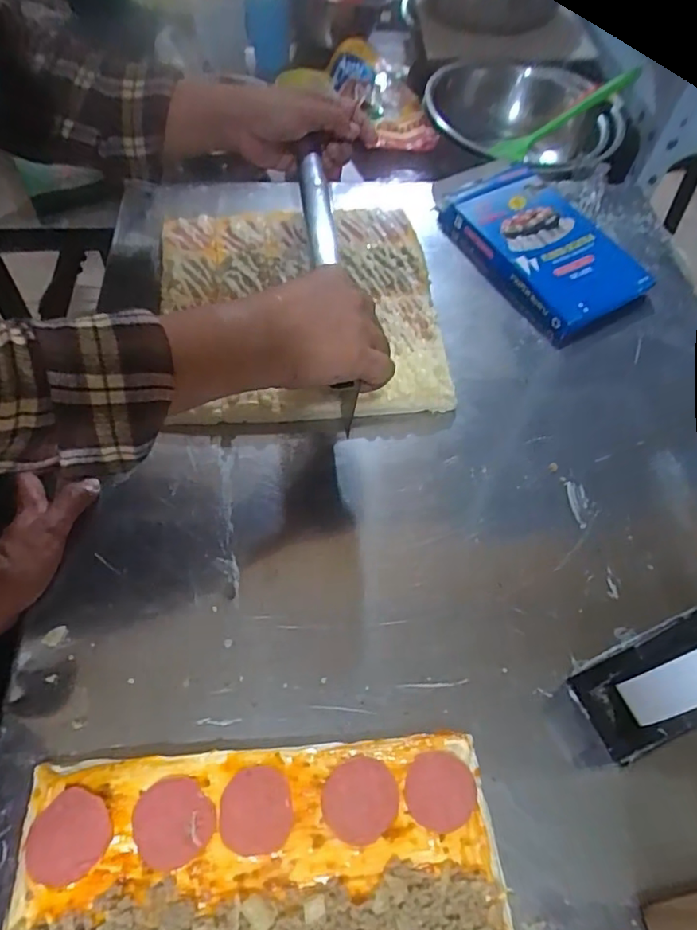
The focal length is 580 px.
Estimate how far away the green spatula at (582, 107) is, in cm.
81.5
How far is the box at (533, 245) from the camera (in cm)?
62.6
